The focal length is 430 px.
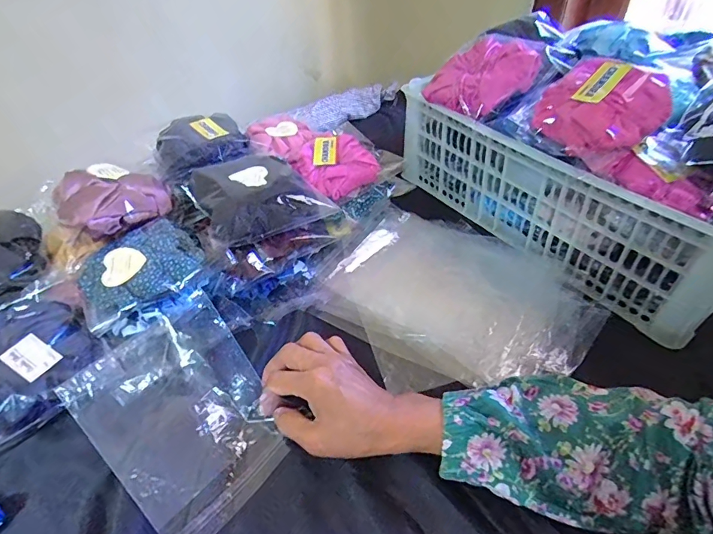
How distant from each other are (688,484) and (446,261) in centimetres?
30.6

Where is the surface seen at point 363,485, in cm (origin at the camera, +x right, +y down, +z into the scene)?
(0.6, 18.1, 35.8)

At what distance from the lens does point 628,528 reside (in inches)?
12.37

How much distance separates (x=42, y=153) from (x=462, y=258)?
73.7 centimetres

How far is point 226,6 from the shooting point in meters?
0.682

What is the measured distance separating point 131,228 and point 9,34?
17.92 inches

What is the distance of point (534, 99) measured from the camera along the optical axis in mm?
481

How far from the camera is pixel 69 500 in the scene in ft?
1.182

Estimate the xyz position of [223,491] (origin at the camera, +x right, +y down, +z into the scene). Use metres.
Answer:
(-0.109, 0.185, 0.357)

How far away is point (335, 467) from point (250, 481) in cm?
7.2

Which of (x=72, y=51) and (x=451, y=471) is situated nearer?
(x=451, y=471)

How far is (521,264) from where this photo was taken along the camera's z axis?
0.523 meters

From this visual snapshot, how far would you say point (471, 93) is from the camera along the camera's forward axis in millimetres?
514

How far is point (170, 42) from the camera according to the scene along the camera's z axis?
717 mm

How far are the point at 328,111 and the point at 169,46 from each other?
0.279 meters

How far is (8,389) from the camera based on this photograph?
0.369 metres

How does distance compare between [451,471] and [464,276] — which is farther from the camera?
[464,276]

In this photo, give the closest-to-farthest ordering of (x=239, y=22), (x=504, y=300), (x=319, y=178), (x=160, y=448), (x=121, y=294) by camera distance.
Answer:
(x=160, y=448)
(x=121, y=294)
(x=504, y=300)
(x=319, y=178)
(x=239, y=22)

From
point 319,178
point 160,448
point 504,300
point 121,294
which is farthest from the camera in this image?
point 319,178

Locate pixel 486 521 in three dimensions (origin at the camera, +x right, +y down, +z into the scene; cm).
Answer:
(10.0, 19.6, 33.4)

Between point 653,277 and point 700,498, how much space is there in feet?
0.691

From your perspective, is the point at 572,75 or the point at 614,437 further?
the point at 572,75

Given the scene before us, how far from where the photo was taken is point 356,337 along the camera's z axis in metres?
0.464
